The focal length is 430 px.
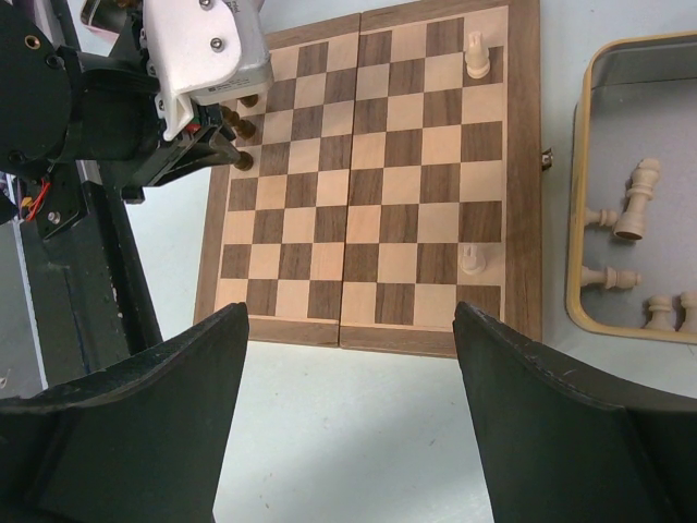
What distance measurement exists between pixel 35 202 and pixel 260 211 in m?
0.335

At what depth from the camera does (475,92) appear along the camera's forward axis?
32.0cm

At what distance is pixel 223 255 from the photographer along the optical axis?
378 millimetres

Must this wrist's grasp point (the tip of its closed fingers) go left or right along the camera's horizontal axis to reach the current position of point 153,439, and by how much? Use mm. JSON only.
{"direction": "left", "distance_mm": 37}

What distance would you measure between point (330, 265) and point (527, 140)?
172mm

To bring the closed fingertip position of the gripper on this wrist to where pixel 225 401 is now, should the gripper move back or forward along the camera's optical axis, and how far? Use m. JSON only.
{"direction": "back", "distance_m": 0.026}

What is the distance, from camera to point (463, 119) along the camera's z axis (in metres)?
0.320

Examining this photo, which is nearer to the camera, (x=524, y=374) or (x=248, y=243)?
(x=524, y=374)

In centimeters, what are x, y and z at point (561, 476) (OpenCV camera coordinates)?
(3.6, 3.7, 7.4)

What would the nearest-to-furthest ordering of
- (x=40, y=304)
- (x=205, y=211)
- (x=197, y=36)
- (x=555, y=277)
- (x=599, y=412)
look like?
(x=599, y=412), (x=197, y=36), (x=555, y=277), (x=205, y=211), (x=40, y=304)

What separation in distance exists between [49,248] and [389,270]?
421 millimetres

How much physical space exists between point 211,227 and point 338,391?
18.5 cm

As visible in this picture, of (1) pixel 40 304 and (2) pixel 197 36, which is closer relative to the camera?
(2) pixel 197 36

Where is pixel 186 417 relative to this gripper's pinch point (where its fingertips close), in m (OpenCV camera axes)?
(-0.036, 0.018, -0.054)

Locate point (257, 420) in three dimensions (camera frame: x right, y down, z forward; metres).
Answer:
(-0.083, 0.135, 0.368)

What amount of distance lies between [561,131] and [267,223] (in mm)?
244

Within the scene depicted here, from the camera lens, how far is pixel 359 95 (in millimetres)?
354

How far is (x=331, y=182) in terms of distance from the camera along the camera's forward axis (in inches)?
13.77

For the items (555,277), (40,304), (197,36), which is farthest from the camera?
(40,304)

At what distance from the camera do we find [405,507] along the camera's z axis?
1.027 ft

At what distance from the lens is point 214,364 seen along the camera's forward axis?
0.372ft

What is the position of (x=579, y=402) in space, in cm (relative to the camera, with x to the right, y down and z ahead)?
(3.6, 2.2, 6.7)

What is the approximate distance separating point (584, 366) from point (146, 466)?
8.9 centimetres

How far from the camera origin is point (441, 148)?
1.056ft

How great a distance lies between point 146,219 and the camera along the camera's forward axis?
1.485 ft

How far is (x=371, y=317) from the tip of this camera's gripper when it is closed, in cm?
17.2

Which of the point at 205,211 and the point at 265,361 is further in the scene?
the point at 205,211
